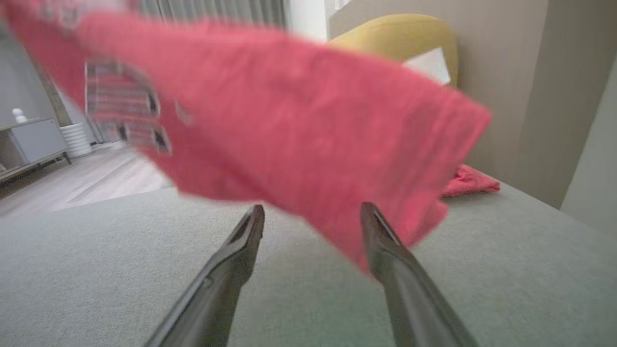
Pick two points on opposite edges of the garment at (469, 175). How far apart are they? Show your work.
True span ≈ 3.8 cm
Edge pixels: (468, 166), (471, 192)
Span in the image = √((471 - 468)² + (192 - 166)²) = 26 px
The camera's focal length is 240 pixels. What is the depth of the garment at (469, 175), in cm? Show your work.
Distance from the camera = focal length · true span / span in the image = 240 · 3.8 / 26 = 35.1 cm
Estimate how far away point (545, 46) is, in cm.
46.1
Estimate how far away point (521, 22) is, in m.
0.484
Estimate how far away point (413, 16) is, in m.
0.600
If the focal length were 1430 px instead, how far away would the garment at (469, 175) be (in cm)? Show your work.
Distance from the camera = focal length · true span / span in the image = 1430 · 3.8 / 26 = 209.0 cm
